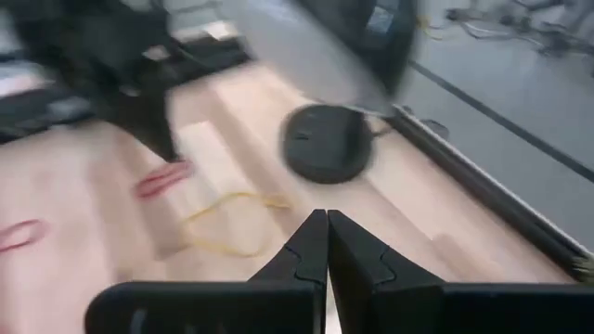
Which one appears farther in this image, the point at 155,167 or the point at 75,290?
the point at 155,167

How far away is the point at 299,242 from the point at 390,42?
0.407 feet

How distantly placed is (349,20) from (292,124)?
26.7 cm

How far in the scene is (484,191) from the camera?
363 mm

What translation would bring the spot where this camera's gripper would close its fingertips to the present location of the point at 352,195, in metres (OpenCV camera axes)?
(0.056, 0.014, 0.266)

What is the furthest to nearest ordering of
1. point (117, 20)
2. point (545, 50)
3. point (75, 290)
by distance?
point (545, 50), point (75, 290), point (117, 20)

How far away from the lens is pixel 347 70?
0.523ft

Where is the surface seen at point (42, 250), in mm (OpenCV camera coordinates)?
(-280, 89, 325)

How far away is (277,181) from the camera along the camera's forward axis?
0.39 metres

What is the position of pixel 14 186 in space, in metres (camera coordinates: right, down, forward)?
(-0.361, 0.021, 0.379)

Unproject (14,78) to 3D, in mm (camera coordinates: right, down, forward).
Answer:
(-490, -157, 515)

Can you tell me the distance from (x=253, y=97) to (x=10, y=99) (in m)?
0.37

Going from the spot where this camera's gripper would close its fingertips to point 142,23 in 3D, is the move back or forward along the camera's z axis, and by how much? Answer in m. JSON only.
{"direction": "forward", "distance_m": 0.109}

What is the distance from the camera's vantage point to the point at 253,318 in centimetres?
3.6

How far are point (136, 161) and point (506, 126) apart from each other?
1893 millimetres

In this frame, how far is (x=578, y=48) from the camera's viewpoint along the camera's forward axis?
217.4cm

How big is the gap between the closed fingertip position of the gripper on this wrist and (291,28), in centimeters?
9.6

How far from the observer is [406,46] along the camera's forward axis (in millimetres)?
165

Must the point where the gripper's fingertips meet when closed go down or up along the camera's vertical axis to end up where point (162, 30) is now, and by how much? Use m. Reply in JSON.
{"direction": "up", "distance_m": 0.125}

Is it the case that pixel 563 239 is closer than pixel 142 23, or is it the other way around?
pixel 142 23

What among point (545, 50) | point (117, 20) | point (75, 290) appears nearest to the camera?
point (117, 20)

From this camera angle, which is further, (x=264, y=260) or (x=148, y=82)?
(x=264, y=260)

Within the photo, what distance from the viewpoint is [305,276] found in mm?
60

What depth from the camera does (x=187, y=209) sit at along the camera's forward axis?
360 millimetres

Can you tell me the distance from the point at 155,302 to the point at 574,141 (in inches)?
85.35

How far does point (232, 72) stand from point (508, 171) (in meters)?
1.49

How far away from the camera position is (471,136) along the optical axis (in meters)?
1.62
